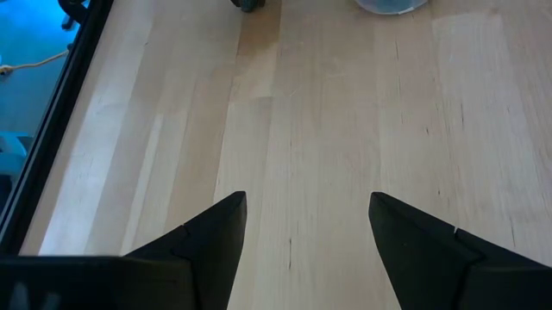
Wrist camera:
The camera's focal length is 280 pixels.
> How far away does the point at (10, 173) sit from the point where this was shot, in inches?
The point at (10, 173) has a depth from the camera of 40.2 in.
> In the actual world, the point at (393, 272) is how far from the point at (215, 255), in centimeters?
A string stretched from the point at (393, 272) to the point at (215, 255) would measure 5.1 cm.
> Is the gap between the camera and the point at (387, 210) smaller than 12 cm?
Yes.
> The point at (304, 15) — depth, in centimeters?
The point at (304, 15) is at a depth of 29.3 cm.
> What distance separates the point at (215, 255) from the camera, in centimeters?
The z-distance from the camera to the point at (215, 255) is 7.1 cm.
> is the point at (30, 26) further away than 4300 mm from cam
No.
